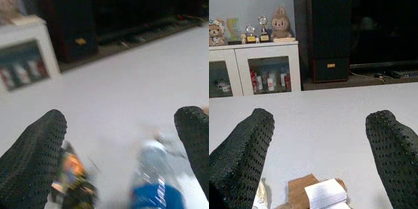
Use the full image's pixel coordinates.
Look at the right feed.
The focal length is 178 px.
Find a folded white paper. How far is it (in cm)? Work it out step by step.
Location: (318, 196)
Edges: (308, 198), (346, 192)
Span in the image = √((346 − 308)² + (198 − 192)²) = 38 px
Real span ≈ 4.6 cm
Distance = focal length × real span ÷ span in the image = 178 × 4.6 ÷ 38 = 21.5 cm
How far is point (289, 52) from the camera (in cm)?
104.6
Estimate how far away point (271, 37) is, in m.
1.278
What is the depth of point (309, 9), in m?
1.085
